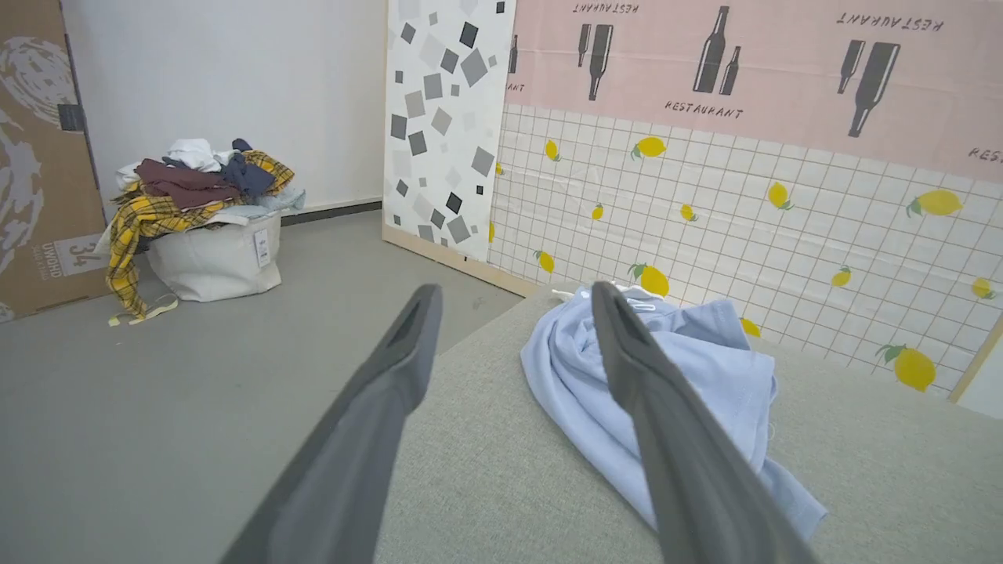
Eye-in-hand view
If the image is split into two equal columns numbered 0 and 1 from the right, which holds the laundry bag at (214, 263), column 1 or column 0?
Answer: column 1
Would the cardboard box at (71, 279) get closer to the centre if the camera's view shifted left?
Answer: yes
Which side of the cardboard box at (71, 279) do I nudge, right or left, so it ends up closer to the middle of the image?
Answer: left
